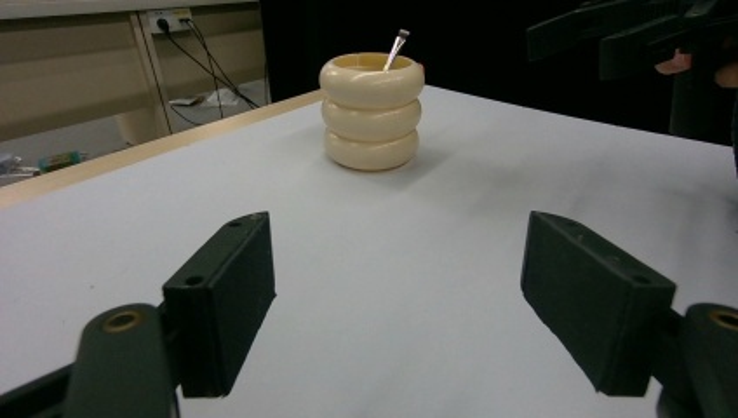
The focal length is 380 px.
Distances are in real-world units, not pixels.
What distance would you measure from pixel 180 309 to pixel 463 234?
10.59 inches

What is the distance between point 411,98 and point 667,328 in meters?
0.321

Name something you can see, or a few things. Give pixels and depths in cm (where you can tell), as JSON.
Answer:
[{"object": "stick", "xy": [395, 46]}, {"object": "cup", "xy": [371, 108], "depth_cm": 35.4}]

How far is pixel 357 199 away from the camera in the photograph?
351mm

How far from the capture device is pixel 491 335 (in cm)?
22.8

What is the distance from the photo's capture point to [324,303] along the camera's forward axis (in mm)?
245

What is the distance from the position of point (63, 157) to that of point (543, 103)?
2284 mm

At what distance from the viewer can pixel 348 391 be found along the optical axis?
0.645 ft

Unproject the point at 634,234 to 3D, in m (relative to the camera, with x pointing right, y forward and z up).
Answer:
(0.224, 0.317, -0.021)

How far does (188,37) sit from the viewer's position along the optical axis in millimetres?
1507

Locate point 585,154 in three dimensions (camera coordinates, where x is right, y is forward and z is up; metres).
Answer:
(0.255, 0.442, 0.065)

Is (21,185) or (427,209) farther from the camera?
(21,185)

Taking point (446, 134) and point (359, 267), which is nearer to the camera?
point (359, 267)

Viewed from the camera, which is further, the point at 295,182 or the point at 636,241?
the point at 295,182

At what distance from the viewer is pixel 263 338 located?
0.729 feet

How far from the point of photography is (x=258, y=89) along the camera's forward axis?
1881mm

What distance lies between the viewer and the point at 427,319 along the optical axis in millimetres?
237

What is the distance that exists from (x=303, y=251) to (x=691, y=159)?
1.511ft
